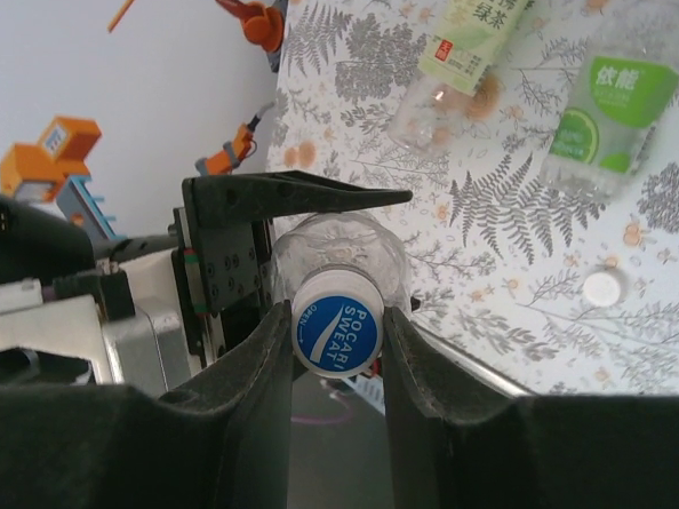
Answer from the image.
The range from the camera to the surface at [87, 31] is 574 millimetres.
The surface at [617, 315] appears at a camera distance of 361 millimetres.
In the real scene, the surface at [654, 97] and the surface at [87, 31] are separated by 627 millimetres, point to point.
The distance from the camera to the surface at [654, 97] comes out to 296 millimetres.
The surface at [271, 300] lies at roughly 253 millimetres from the camera.
The surface at [612, 354] lies at roughly 366 millimetres from the camera.
